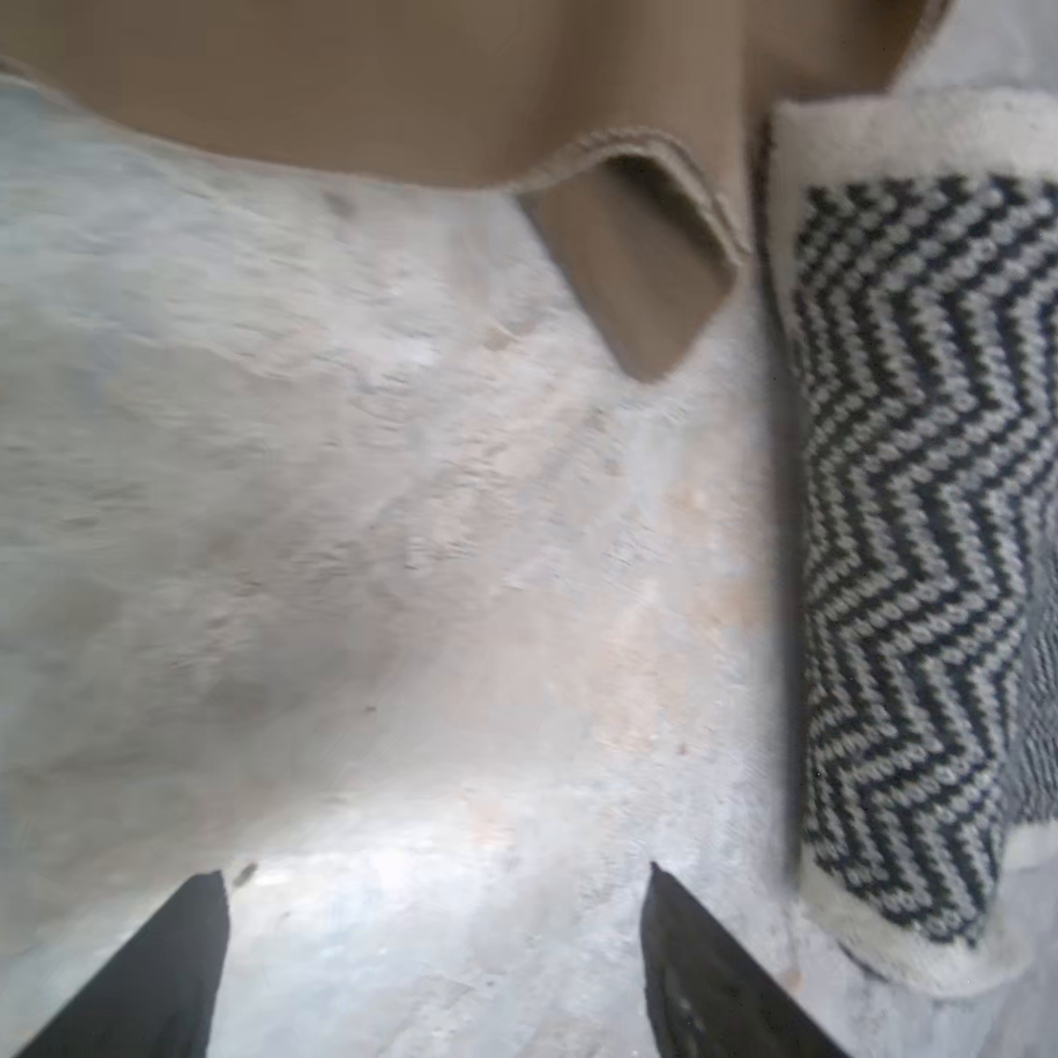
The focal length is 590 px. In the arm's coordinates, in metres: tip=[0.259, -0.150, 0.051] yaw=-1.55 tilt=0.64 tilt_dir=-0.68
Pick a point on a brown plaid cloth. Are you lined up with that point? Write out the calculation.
Brown plaid cloth: at (348, 84)
Going straight down, the gripper lands at: (369, 787)
Error right in the picture: about -0.007 m
Error up in the picture: about 0.138 m
Picture right, in the arm's axes = (cos(yaw), sin(yaw)) = (cos(-1.55), sin(-1.55)) = (0.021, -1.000)
Picture up, in the arm's axes = (-sin(yaw), cos(yaw)) = (1.000, 0.021)
Move = error right * picture right + error up * picture up = -0.007 * (0.021, -1.000) + 0.138 * (1.000, 0.021) = (0.138, 0.010) m
Goal = tip + move = (0.259, -0.150) + (0.138, 0.010) = (0.397, -0.140) m
Length of the move = sqrt(0.138^2 + 0.010^2) = 0.138 m
Lined up (within 0.02 m)? 0.138 >= 0.02, so no
